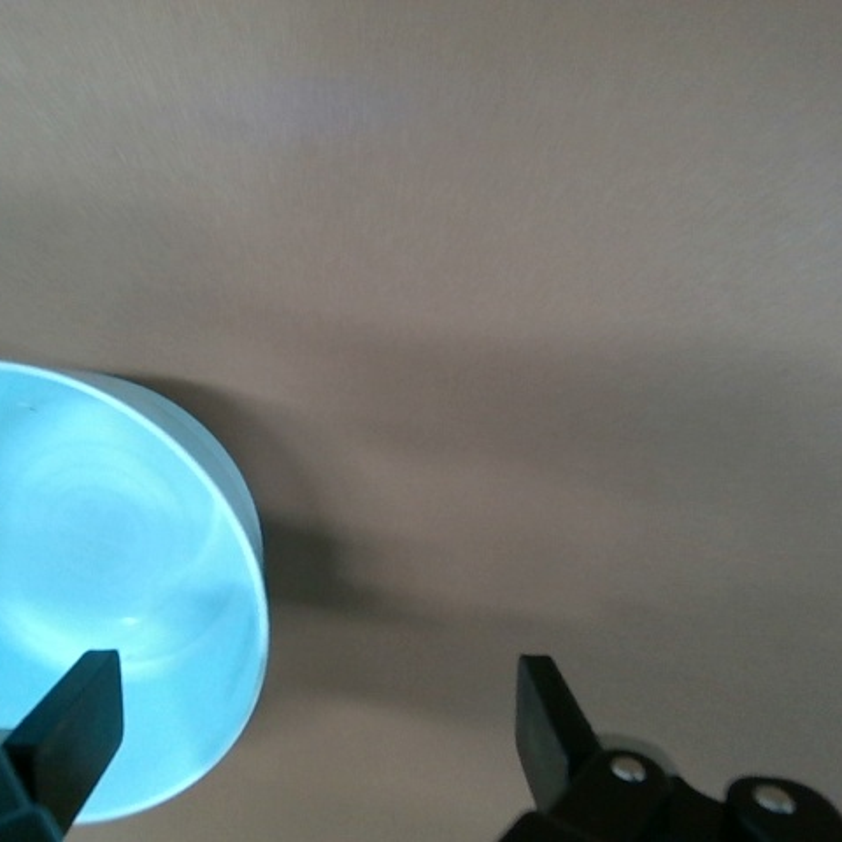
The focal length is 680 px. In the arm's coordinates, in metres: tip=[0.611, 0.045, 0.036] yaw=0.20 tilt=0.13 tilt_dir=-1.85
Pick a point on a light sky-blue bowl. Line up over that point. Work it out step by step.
Light sky-blue bowl: pixel (13, 518)
Where the gripper would land: (339, 601)
Error right in the picture: about -0.094 m
Error up in the picture: about 0.026 m
Picture right, in the arm's axes = (cos(yaw), sin(yaw)) = (cos(0.20), sin(0.20)) = (0.980, 0.199)
Picture up, in the arm's axes = (-sin(yaw), cos(yaw)) = (-0.199, 0.980)
Move = error right * picture right + error up * picture up = -0.094 * (0.980, 0.199) + 0.026 * (-0.199, 0.980) = (-0.097, 0.007) m
Target = tip + move = (0.611, 0.045) + (-0.097, 0.007) = (0.514, 0.052) m
Distance to move = sqrt((-0.097)^2 + 0.007^2) = 0.097 m
Lined up before the move (within 0.02 m)? 0.097 >= 0.02, so no
